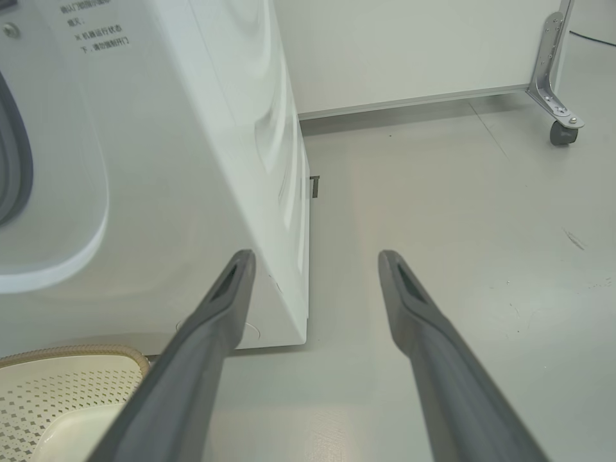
(1) Any idea how far the point at (344, 92) is from the cream basket near (54, 353) in cm? No need to be exact. (Use "skip" if it's out of view.)
Solution: 75 cm
(2) which one closer to camera, the point at (534, 258) or the point at (549, 194)?
Solution: the point at (534, 258)
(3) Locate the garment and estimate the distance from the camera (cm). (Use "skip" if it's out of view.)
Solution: skip
(4) Looking at this photo, is the point at (23, 246) or the point at (335, 63) farther from where the picture was taken?
Solution: the point at (335, 63)
(5) How far back from the lens is the caster wheel in cm? No need to be exact. (Use "skip" if it's out of view.)
Solution: 66 cm
(6) From where the camera stands, is the point at (312, 158) or the white washing machine near (182, 160) closer? (Use "skip" if it's out of view.)
Solution: the white washing machine near (182, 160)
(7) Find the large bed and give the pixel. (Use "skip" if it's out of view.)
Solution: skip
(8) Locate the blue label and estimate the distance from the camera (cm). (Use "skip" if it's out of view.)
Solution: skip
